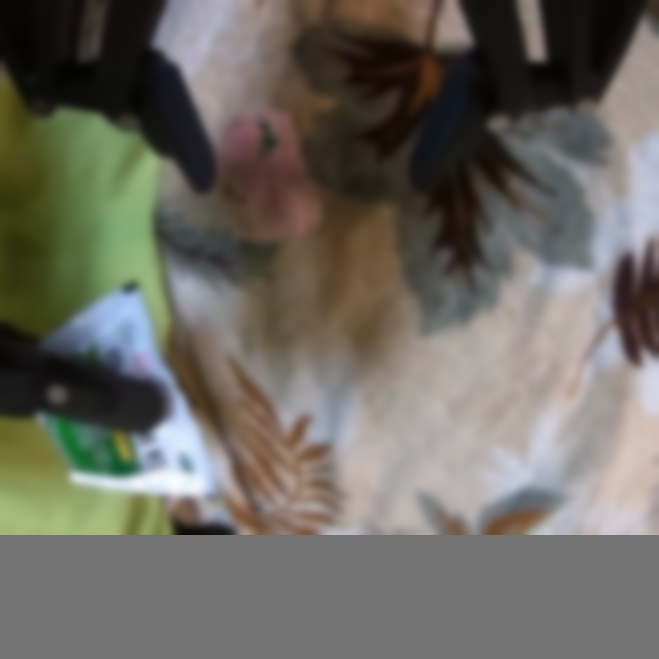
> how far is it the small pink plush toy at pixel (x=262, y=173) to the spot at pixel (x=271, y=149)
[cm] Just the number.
1.0
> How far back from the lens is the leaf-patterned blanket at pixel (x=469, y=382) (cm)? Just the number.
14.1
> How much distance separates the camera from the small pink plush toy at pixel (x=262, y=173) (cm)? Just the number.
12.3
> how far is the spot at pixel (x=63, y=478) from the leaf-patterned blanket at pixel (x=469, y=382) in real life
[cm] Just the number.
21.7
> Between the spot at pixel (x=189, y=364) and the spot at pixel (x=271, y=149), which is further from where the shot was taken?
spot at pixel (x=189, y=364)
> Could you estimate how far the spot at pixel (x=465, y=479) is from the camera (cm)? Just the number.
14.9
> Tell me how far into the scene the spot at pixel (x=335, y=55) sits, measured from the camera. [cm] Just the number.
13.1
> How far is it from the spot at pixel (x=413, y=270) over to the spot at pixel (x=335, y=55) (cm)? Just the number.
10.5
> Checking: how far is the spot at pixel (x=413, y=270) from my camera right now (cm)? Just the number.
14.2
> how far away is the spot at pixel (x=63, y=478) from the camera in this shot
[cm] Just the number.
10.4
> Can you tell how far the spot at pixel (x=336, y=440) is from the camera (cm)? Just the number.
16.7
